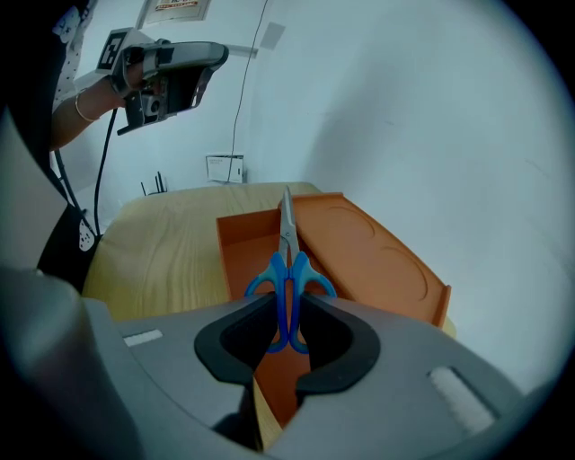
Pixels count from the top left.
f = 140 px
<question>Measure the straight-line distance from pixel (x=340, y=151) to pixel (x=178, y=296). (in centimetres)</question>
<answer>Close to 47.1 centimetres.</answer>
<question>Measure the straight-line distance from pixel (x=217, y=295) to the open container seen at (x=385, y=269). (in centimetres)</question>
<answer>Close to 20.9 centimetres.</answer>
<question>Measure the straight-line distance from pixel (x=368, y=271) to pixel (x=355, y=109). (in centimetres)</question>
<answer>Close to 39.4 centimetres.</answer>
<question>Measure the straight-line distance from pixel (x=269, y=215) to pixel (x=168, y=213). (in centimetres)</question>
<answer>Close to 23.4 centimetres.</answer>
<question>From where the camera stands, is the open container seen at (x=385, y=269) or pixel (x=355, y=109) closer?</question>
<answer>The open container seen at (x=385, y=269) is closest.</answer>
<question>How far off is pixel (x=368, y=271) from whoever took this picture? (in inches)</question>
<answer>I'd say 5.4 inches.</answer>
